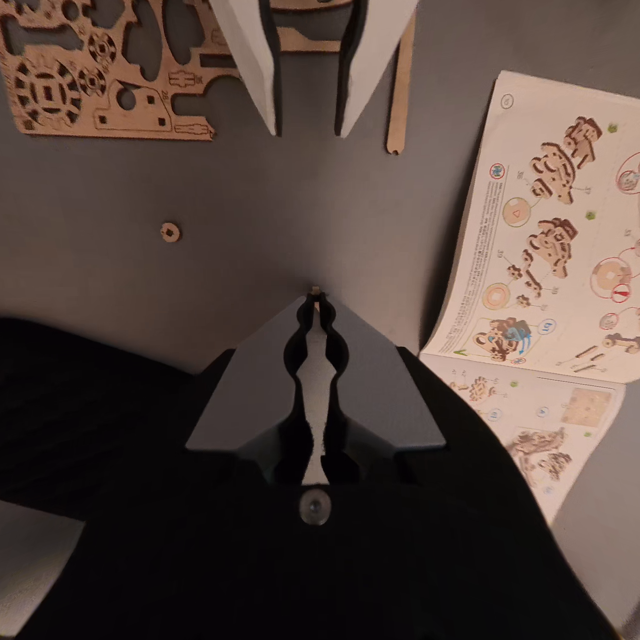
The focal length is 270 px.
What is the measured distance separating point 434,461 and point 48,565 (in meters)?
0.340

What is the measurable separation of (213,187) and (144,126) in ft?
0.135

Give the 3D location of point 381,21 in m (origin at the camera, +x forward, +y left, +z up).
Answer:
(0.078, -0.018, 0.086)

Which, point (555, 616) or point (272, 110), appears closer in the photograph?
point (555, 616)

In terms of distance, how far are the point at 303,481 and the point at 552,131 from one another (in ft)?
0.859

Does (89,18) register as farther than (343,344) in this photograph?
Yes

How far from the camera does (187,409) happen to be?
0.074 meters

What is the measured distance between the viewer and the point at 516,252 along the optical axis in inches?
5.68

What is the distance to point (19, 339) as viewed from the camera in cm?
15.2

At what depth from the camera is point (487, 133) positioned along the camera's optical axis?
138mm

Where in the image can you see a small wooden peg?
(316, 290)

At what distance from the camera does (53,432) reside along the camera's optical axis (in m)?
0.164

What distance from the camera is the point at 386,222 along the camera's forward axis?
0.500 ft

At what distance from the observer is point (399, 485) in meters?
0.055

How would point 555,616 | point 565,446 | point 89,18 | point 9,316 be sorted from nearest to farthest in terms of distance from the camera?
1. point 555,616
2. point 89,18
3. point 9,316
4. point 565,446

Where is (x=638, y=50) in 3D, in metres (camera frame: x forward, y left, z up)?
(0.130, -0.155, 0.131)

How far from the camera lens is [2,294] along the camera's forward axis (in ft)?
0.525

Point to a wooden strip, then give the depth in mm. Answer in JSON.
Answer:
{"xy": [400, 104], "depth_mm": 134}

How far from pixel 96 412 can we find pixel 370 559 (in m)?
0.185
